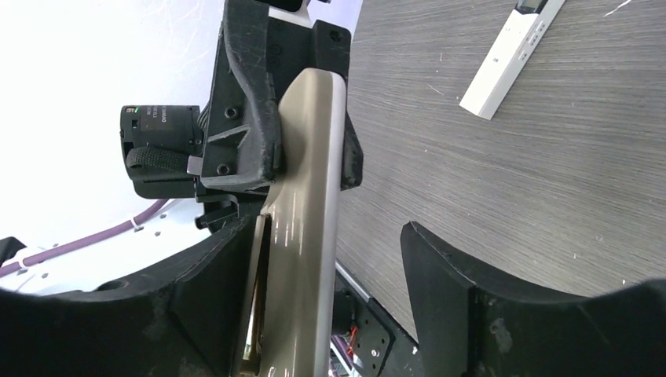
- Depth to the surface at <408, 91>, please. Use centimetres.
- The depth is 47.4 cm.
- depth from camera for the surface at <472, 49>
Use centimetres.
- 38.7 cm, roughly.
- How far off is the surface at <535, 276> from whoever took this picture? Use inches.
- Approximately 11.7 in.
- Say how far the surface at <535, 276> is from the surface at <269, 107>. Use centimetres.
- Roughly 28.4 cm in a straight line.
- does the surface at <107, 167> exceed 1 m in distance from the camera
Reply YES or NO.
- NO
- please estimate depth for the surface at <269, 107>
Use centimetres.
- 12.7 cm, roughly.
